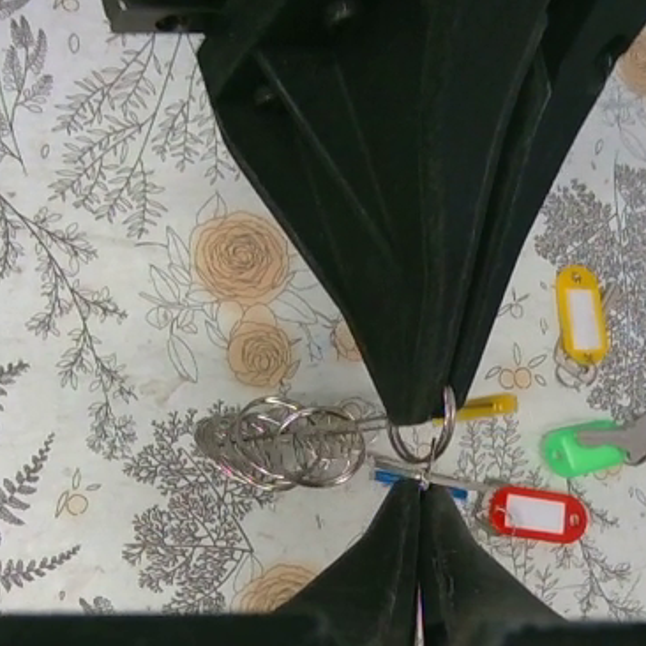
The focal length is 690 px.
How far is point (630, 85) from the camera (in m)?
0.352
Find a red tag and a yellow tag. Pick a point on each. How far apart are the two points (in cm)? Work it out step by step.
Red tag: pixel (526, 512), depth ≈ 30.7 cm
Yellow tag: pixel (585, 334), depth ≈ 32.3 cm
Offset across the image ≈ 8.6 cm
Depth offset = 32.3 - 30.7 = 1.6 cm
Distance = √(offset across the image² + depth offset²) = √(8.6² + 1.6²) = 8.7 cm
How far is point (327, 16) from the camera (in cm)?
11.4
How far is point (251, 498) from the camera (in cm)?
27.6
